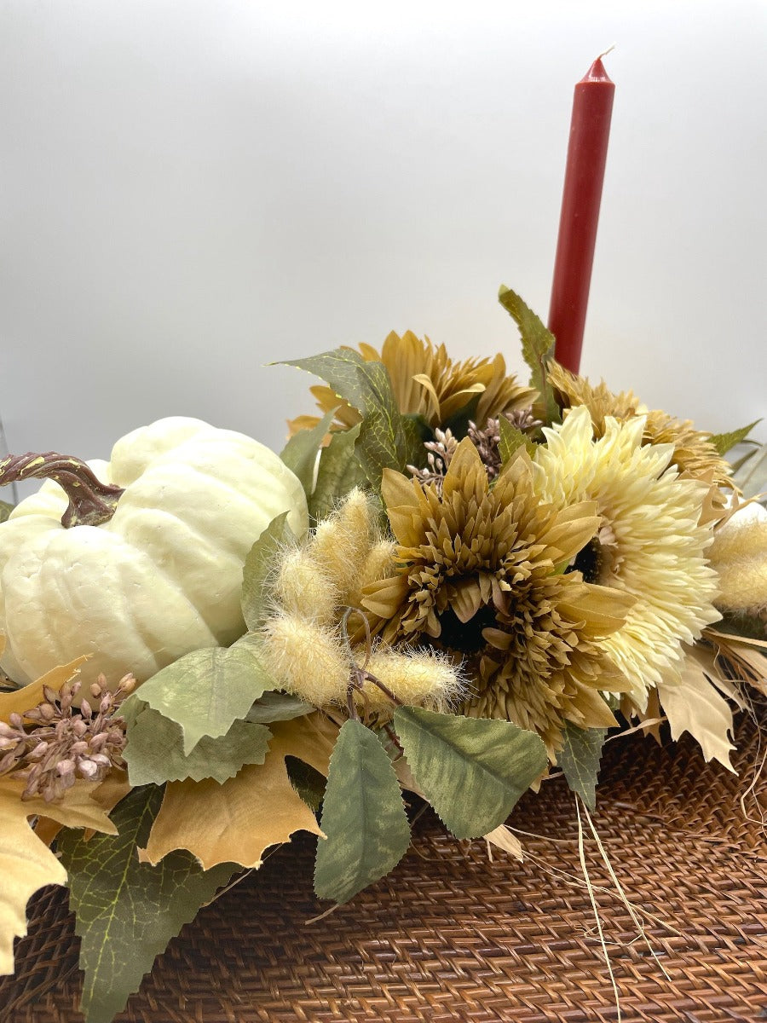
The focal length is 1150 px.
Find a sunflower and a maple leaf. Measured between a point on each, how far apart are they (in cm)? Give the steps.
Sunflower: at (500, 594), depth ≈ 48.6 cm
Maple leaf: at (244, 802), depth ≈ 47.0 cm
Difference across the image ≈ 13.6 cm
Depth difference = 48.6 − 47.0 = 1.6 cm
Straight-line distance = √(difference across the image² + depth difference²) = √(13.6² + 1.6²) = 13.7 cm
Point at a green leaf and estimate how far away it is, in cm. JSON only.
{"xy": [359, 817], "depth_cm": 46.0}
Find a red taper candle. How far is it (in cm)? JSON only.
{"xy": [579, 214], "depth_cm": 63.0}
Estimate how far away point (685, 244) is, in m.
0.795
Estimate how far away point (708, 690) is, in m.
0.599
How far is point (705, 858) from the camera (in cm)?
54.6
